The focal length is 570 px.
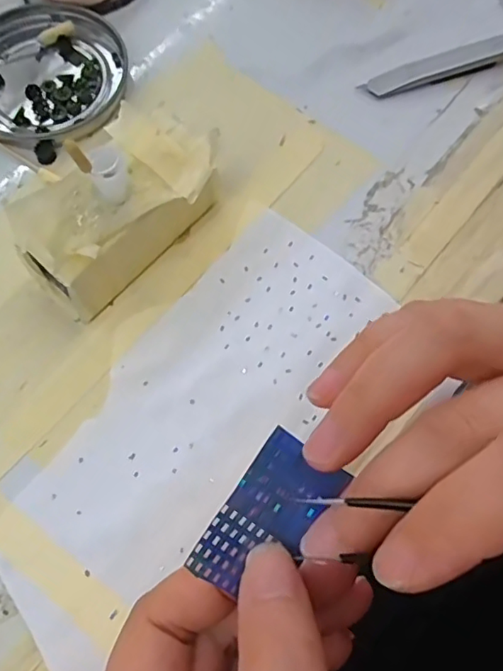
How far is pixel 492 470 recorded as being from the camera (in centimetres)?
11.4

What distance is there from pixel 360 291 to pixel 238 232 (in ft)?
0.189

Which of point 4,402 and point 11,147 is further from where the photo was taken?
point 11,147

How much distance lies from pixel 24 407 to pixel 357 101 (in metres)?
0.202

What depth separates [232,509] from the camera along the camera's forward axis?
0.149 meters

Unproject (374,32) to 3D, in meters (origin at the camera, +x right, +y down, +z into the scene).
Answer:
(0.061, -0.150, 0.294)

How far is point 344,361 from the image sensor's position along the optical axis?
15.9 cm

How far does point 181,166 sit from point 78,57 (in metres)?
0.112

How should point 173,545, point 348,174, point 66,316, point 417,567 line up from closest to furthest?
point 417,567, point 173,545, point 66,316, point 348,174

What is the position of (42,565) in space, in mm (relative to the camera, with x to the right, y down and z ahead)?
(-73, 81, 195)

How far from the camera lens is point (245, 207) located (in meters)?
0.251

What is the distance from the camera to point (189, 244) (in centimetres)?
24.5

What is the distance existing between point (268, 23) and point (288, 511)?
247mm

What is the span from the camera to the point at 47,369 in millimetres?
222

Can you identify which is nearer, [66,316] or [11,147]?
[66,316]

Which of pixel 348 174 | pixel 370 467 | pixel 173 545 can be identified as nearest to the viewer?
pixel 370 467

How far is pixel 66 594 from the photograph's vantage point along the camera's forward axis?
191mm

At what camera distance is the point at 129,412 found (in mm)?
216

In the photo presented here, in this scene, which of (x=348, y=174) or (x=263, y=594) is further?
(x=348, y=174)

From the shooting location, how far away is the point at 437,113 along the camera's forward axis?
0.274 m

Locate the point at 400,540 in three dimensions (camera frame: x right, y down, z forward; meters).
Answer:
(0.033, 0.045, 0.124)
